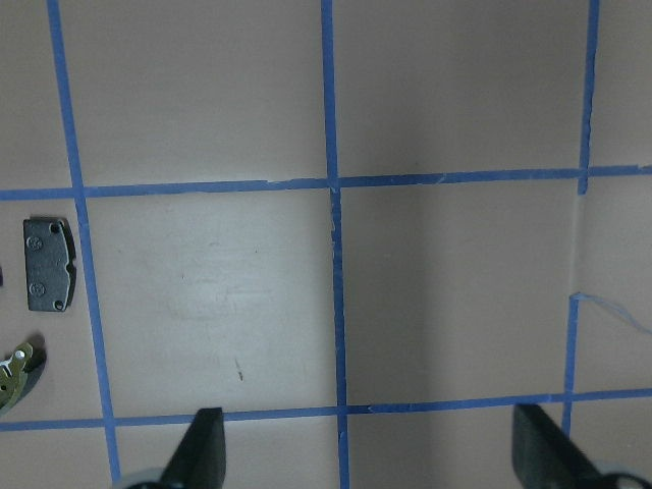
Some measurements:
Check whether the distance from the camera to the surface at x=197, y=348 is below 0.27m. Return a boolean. False
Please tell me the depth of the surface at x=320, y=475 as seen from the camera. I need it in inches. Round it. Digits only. 20
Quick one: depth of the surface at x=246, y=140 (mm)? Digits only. 440
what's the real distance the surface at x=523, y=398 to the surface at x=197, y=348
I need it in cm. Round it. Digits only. 34
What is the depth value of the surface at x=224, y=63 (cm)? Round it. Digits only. 43
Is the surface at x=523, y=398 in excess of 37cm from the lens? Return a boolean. True
